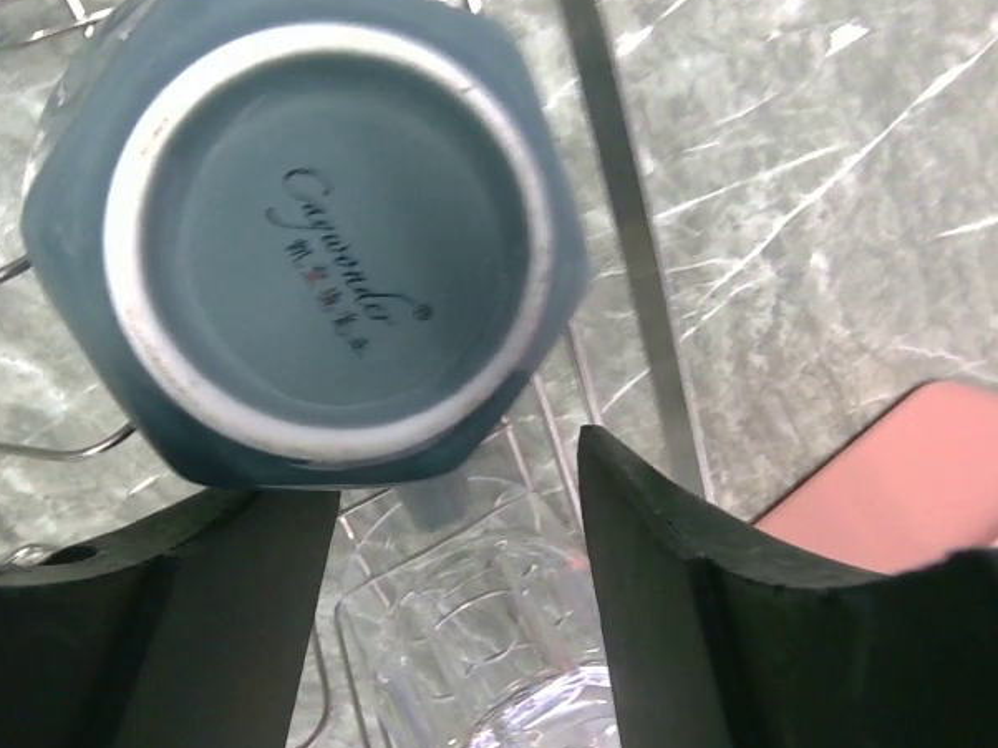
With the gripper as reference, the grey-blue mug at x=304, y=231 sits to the left.
